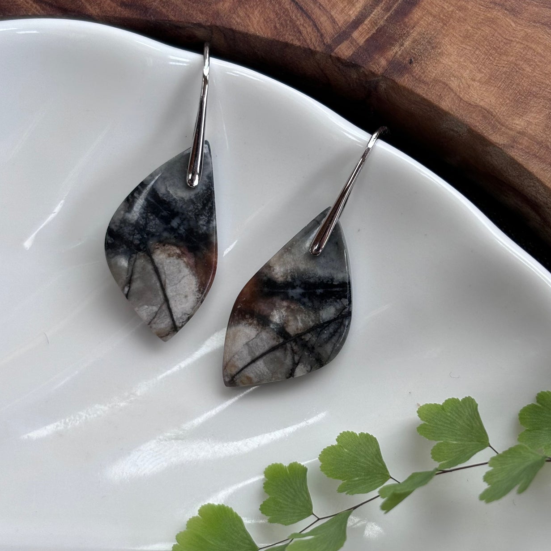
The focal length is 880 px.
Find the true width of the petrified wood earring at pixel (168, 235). 1.8 centimeters
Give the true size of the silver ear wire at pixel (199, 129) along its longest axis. 2.4 centimeters
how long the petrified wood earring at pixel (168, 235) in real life 4.7 centimeters
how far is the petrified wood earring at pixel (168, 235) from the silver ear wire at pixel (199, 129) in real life 1.8 centimeters
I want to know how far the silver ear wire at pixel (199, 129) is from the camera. 14.6 centimeters
